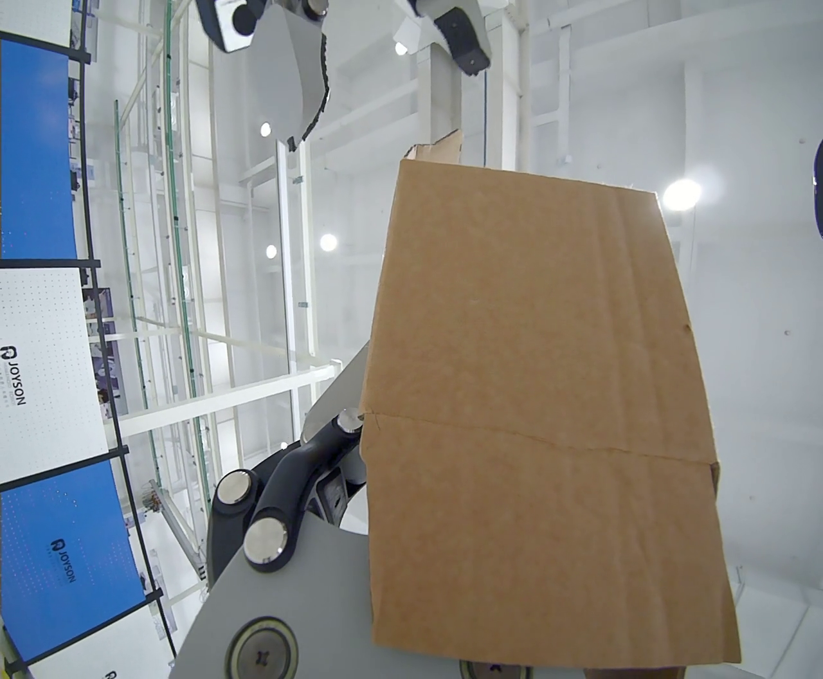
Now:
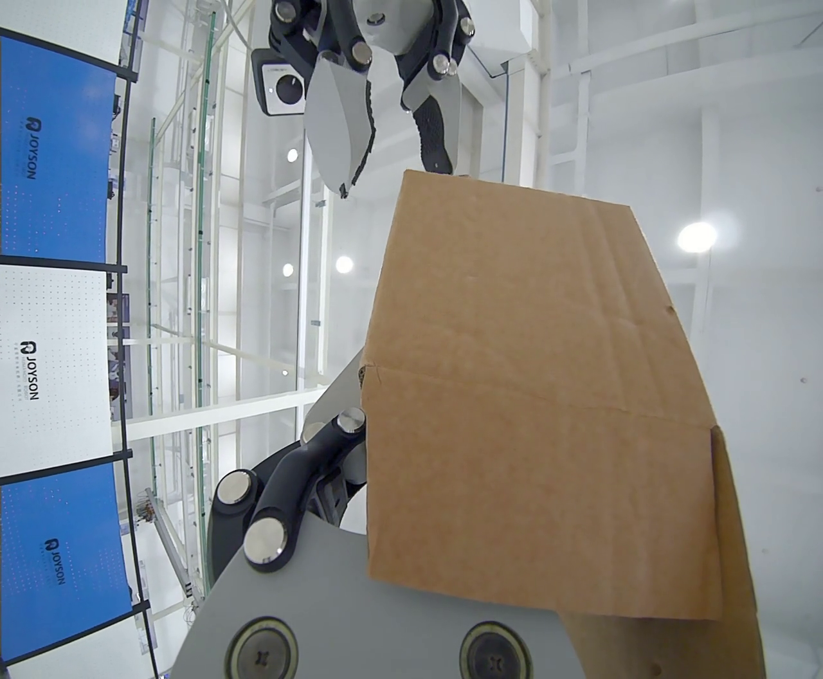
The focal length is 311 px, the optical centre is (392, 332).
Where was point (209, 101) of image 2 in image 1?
[173, 78]
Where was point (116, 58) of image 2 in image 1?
[66, 39]
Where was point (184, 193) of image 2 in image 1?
[155, 177]
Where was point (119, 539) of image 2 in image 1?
[125, 533]
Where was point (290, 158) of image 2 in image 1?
[264, 133]
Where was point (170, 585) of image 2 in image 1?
[184, 569]
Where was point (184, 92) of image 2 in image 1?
[146, 69]
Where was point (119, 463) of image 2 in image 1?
[116, 459]
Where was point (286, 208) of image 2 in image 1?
[263, 187]
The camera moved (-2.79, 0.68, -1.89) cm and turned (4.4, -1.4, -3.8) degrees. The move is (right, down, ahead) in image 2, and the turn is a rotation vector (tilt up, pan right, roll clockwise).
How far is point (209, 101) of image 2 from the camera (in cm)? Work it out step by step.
In image 1: (173, 78)
Lens distortion: too large to triangulate
Depth by eye ~ 397.8 cm
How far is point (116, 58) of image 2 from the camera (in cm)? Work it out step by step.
In image 1: (66, 39)
Lens distortion: too large to triangulate
Depth by eye ~ 193.6 cm
